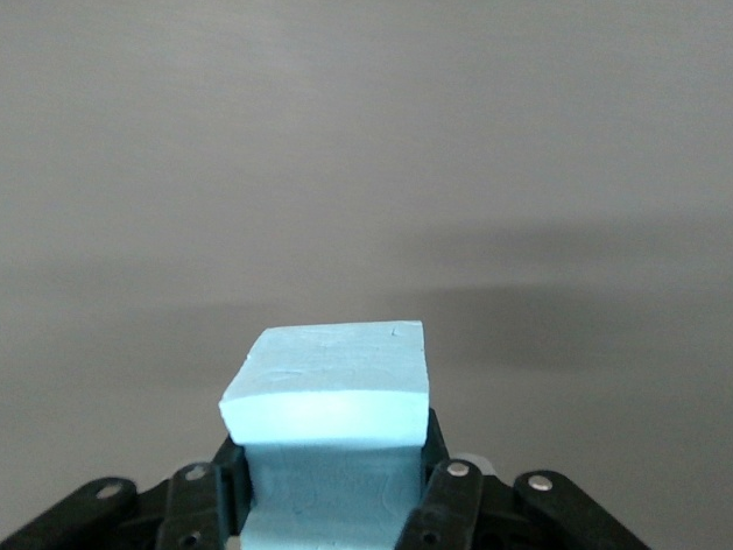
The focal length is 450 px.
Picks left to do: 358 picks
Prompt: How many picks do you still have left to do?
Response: I have 358 picks left to do.

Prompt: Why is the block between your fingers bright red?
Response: The block between your fingers is not red; it is light blue.

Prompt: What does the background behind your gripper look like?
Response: It is a plain grey surface with some soft, dark shadows.

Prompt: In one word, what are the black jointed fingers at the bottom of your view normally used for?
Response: Gripping

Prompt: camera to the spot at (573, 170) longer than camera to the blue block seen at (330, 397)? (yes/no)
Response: Yes

